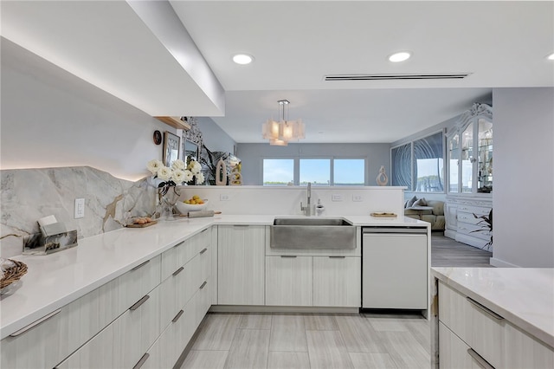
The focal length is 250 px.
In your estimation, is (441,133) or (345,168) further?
(345,168)

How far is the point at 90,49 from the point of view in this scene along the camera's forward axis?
1.23m

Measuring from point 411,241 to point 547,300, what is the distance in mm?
1633

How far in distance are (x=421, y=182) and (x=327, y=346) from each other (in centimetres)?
647

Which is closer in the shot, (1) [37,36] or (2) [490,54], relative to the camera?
(1) [37,36]

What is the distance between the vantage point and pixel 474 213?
4801 mm

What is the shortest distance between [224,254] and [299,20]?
1.91 metres

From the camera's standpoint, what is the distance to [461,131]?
5207 millimetres

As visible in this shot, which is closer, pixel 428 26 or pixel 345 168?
pixel 428 26

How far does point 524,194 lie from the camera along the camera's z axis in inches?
128

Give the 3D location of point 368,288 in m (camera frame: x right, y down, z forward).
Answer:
(0.83, 0.94, 2.30)

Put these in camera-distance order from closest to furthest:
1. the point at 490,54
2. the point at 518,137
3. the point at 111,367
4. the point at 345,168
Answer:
1. the point at 111,367
2. the point at 490,54
3. the point at 518,137
4. the point at 345,168

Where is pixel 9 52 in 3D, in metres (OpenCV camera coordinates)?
(-1.18, -0.58, 1.12)

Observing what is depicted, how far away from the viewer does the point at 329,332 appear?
209 cm

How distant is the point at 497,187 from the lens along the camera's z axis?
12.1 ft

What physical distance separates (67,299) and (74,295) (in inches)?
0.9

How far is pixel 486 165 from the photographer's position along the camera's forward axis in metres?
4.55

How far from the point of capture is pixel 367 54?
1780 millimetres

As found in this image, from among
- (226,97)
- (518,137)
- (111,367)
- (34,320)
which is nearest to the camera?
(34,320)

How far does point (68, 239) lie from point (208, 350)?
1.20 meters

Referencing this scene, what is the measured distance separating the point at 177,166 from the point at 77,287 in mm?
1652

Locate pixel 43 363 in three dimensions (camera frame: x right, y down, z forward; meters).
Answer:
(-0.64, 0.49, 0.69)

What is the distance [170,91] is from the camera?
179cm
